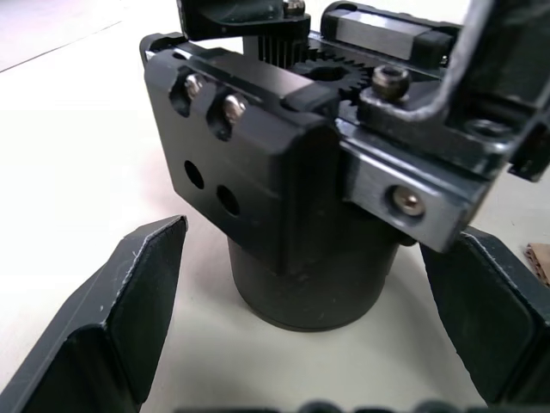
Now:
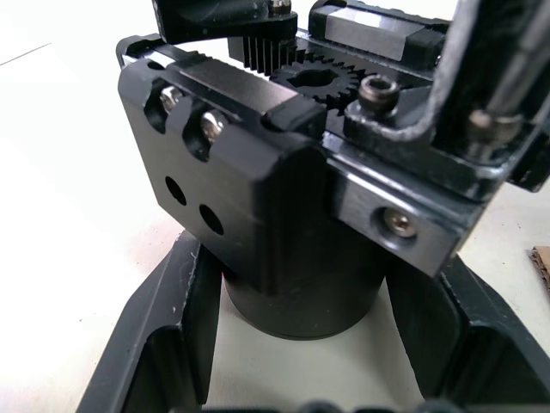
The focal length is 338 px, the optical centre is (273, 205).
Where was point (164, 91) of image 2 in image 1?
[189, 78]
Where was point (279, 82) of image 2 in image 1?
[295, 73]
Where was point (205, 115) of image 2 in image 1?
[228, 98]
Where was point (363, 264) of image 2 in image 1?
[366, 245]
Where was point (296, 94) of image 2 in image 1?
[311, 82]
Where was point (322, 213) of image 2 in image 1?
[332, 190]
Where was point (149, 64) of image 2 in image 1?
[174, 55]
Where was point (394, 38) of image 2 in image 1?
[402, 38]
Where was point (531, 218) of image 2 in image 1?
[525, 217]
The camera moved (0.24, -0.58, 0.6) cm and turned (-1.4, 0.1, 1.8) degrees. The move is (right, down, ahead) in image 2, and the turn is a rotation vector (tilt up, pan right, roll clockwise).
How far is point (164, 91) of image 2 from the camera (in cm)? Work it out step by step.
Match in image 1: (189, 78)
Lens distortion: small
Without the rotation = (189, 78) rotated by (1.4, -0.1, -1.8) degrees = (183, 71)
Parallax in y = 71 - 91 = -20 px
Pixels from centre = 71 - 205 = -134 px
Depth = (focal length * move down - pixels from centre * move ahead) / parallax = (338 * (-0.58) - (-134) * 0.6) / (-20) = (-196.04 - (-80.4)) / (-20) = -115.64 / (-20) = 5.8 cm
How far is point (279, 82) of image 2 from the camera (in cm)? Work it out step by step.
Match in image 1: (295, 73)
Lens distortion: small
Without the rotation = (295, 73) rotated by (1.4, -0.1, -1.8) degrees = (290, 63)
Parallax in y = 63 - 82 = -19 px
Pixels from centre = 63 - 205 = -142 px
Depth = (focal length * move down - pixels from centre * move ahead) / parallax = (338 * (-0.58) - (-142) * 0.6) / (-19) = (-196.04 - (-85.2)) / (-19) = -110.84 / (-19) = 5.8 cm
